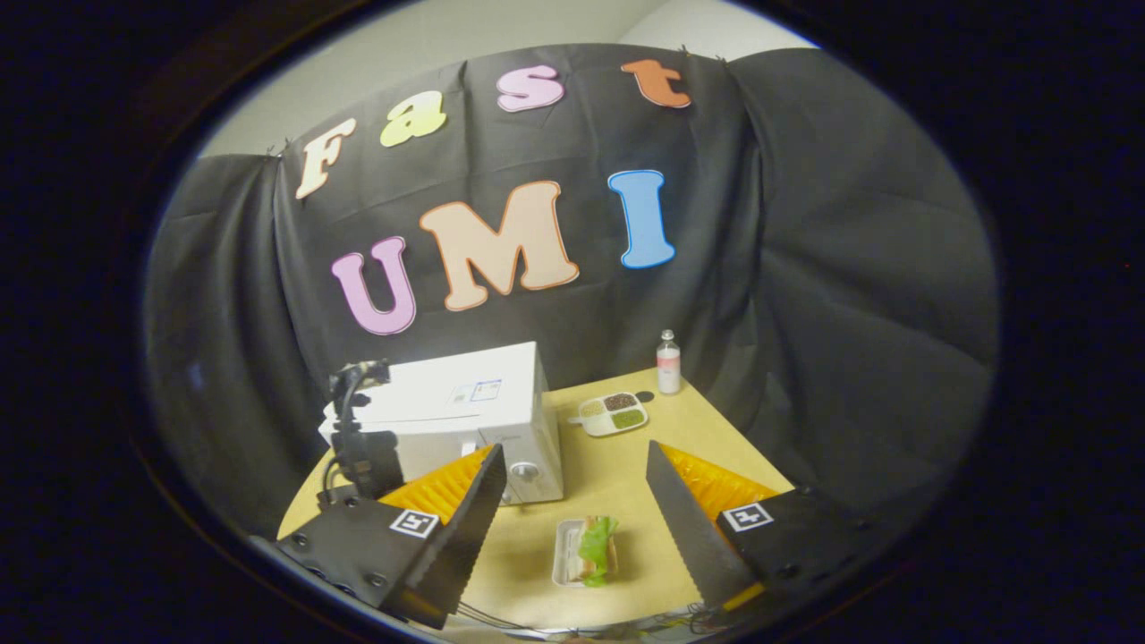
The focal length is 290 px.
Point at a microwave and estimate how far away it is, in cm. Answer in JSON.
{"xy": [483, 407], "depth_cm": 39.9}
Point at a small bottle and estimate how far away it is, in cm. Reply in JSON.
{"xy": [667, 362], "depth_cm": 68.7}
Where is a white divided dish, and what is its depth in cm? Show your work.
Position in the image: (611, 413)
Opposite edges: (579, 422), (643, 406)
Size in the image = √((643 − 579)² + (422 − 406)²) = 66 px
Actual size ≈ 16.2 cm
Depth = focal length × actual size ÷ size in the image = 290 × 16.2 ÷ 66 = 71.2 cm
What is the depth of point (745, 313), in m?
0.860
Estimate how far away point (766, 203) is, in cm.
66.5
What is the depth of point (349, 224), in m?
0.585
